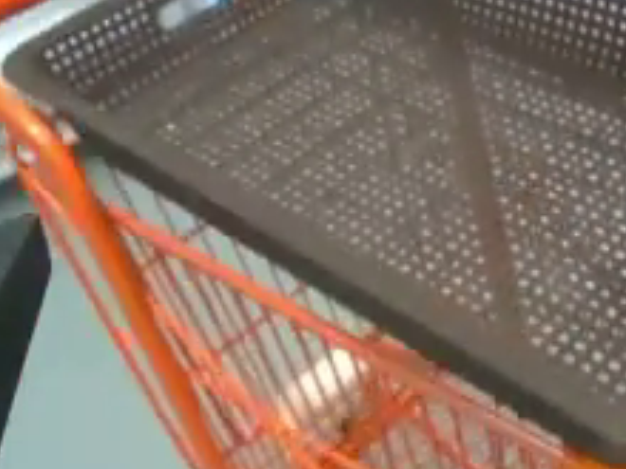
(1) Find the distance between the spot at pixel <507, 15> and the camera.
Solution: ~29.2 inches
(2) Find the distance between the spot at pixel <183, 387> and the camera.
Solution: ~30.4 inches
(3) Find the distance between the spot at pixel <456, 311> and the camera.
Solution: ~19.1 inches
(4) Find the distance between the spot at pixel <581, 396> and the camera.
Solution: ~17.2 inches
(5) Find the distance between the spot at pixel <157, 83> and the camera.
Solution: ~29.8 inches
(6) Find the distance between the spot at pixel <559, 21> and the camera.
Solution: ~28.0 inches
